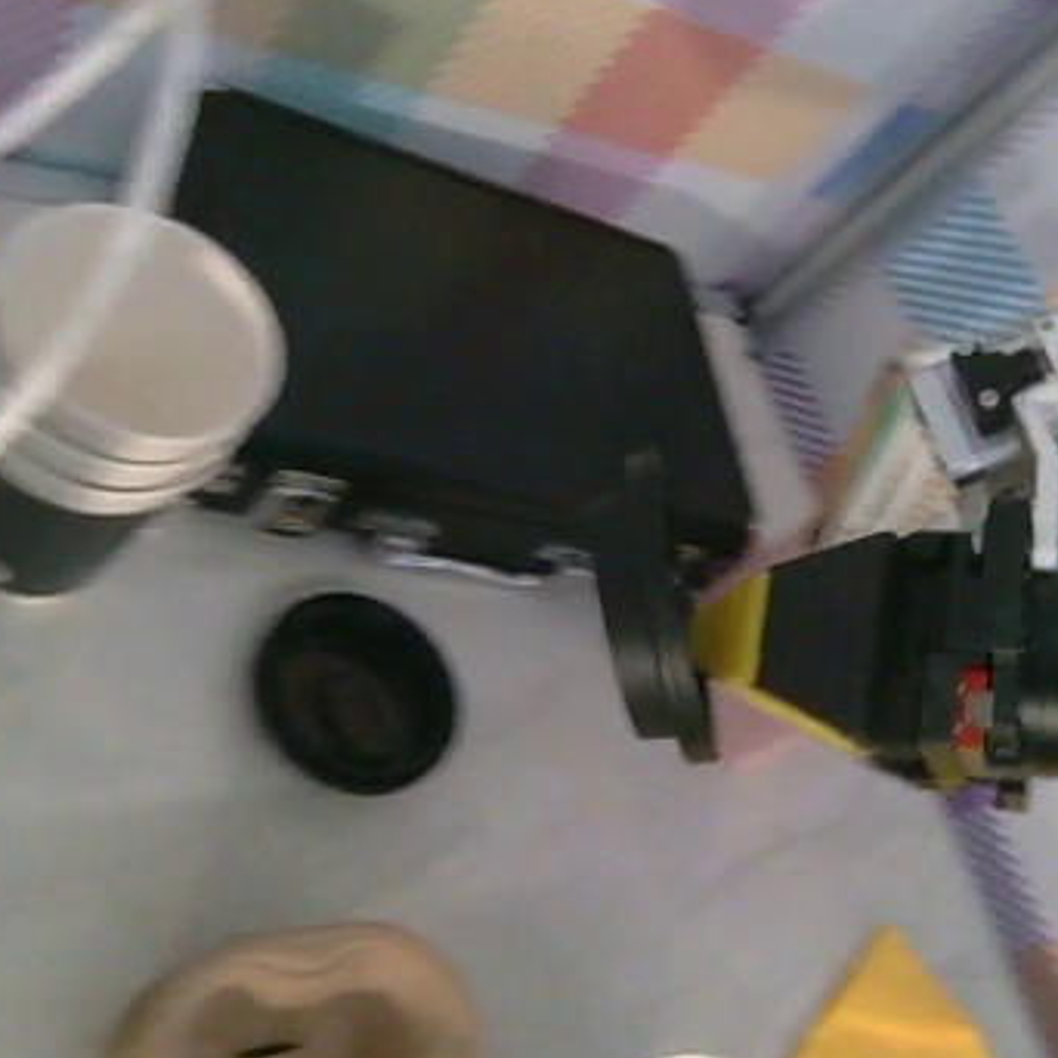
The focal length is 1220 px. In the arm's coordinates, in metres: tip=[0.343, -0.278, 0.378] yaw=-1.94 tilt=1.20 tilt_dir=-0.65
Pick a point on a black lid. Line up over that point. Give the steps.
Black lid: pixel (354, 691)
Where the gripper would land: below the picture
Gap right in the picture ≈ 0.138 m
Gap up in the picture ≈ 0.231 m
Picture right, in the arm's axes = (cos(yaw), sin(yaw)) = (cos(-1.94), sin(-1.94)) = (-0.361, -0.933)
Picture up, in the arm's axes = (-sin(yaw), cos(yaw)) = (0.933, -0.361)
Move = gap right × picture right + gap up × picture up = 0.138 × (-0.361, -0.933) + 0.231 × (0.933, -0.361) = (0.166, -0.212) m
New position = tip + move = (0.343, -0.278) + (0.166, -0.212) = (0.509, -0.490) m
Length of the move = √(0.166² + (-0.212)²) = 0.269 m
Already lined up (within 0.02 m)? 0.269 ≥ 0.02, so no
